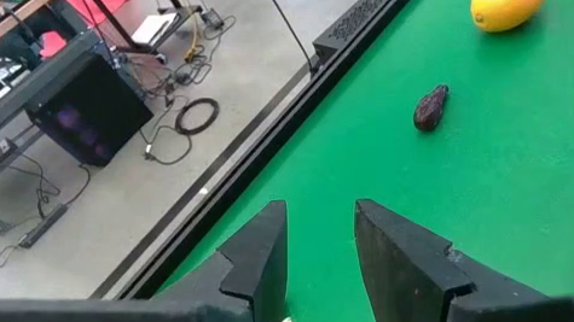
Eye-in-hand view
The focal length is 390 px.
1. Range to pixel (451, 235)? Tell me briefly.
The depth is 0.30 m.
2. Would pixel (300, 13) be farther from the viewpoint than pixel (525, 127)?
Yes
3. From the viewpoint of this shot, is pixel (278, 40) under 1 m away?
No
4. Could you estimate how far pixel (7, 93) is from the camera? Tell me briefly.
About 2.08 m from the camera.
5. What's the range from the camera to pixel (112, 144)? Tell me briefly.
Roughly 2.31 m from the viewpoint.
